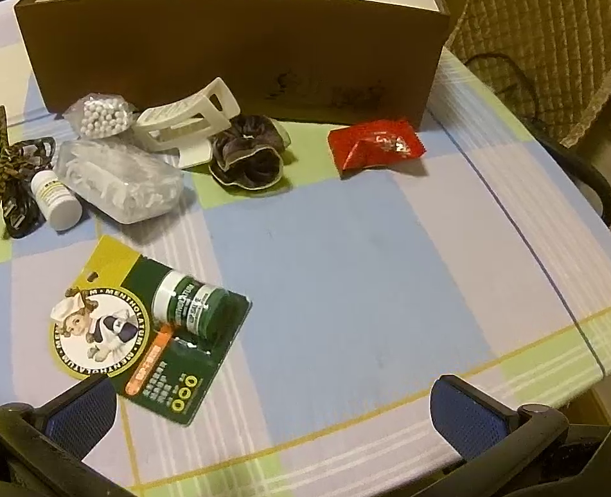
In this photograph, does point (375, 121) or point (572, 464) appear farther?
point (375, 121)

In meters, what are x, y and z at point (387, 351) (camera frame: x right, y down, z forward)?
(0.050, 0.061, 0.282)

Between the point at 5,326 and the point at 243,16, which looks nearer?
the point at 5,326

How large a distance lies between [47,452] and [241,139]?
280 millimetres

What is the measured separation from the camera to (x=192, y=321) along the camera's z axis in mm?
259

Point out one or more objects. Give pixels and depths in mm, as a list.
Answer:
- quilted chair (565,6): 705 mm
- checked cloth (403,269): 318 mm

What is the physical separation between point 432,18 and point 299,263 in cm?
20.1

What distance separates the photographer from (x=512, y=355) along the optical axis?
0.283 metres

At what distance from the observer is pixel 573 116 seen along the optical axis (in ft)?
2.479

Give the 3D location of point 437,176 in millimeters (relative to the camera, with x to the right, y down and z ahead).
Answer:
(107, -58, 374)

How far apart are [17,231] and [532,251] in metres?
0.387

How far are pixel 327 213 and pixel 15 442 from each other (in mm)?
289

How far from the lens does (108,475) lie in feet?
0.731

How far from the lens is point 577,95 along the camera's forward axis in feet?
2.409

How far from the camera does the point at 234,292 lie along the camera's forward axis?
29.0 cm

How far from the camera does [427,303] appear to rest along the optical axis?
30.4cm

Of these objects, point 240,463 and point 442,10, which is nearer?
point 240,463

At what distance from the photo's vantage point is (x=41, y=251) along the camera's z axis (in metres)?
0.307
